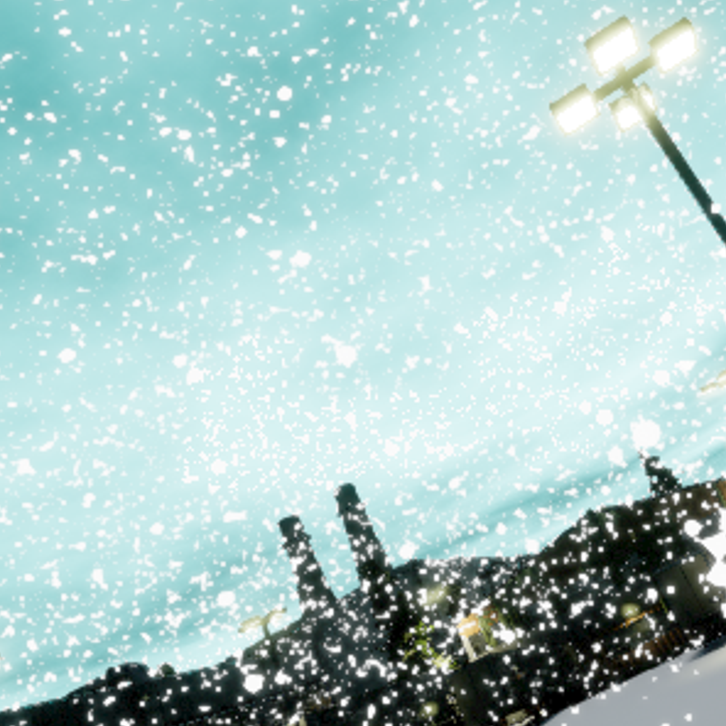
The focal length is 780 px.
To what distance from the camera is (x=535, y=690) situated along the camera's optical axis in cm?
4200

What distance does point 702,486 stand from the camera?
49564 millimetres

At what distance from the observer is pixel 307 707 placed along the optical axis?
171 ft

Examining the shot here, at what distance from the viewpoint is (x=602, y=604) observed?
5108cm

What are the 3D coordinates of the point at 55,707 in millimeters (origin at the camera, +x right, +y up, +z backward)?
(-13221, -15372, -37751)

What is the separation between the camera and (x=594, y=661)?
163 feet

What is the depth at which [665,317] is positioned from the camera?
32.2ft

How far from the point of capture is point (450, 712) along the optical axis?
4958 centimetres

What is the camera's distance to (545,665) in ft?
148

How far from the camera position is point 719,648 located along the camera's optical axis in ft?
110
